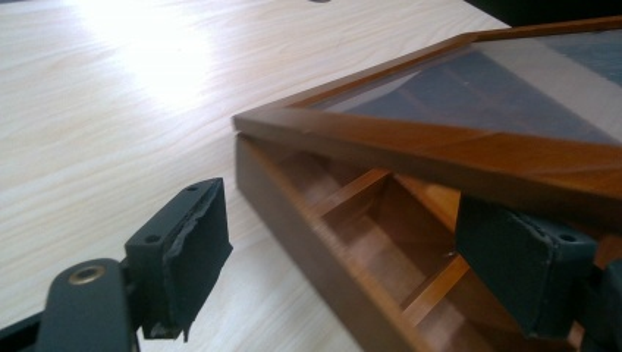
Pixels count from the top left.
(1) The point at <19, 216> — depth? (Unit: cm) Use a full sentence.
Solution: The distance from the camera to the point at <19, 216> is 18.6 cm.
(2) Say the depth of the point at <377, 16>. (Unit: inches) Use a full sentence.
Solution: From the lens, the point at <377, 16> is about 16.9 in away.
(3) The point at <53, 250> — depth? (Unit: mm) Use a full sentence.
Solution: The range from the camera to the point at <53, 250> is 178 mm.
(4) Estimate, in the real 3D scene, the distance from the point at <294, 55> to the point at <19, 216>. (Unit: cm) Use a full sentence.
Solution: A straight line from the point at <294, 55> to the point at <19, 216> would be 26.4 cm long.
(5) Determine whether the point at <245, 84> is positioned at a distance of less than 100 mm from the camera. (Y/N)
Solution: N
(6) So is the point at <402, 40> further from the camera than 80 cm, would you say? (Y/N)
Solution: N
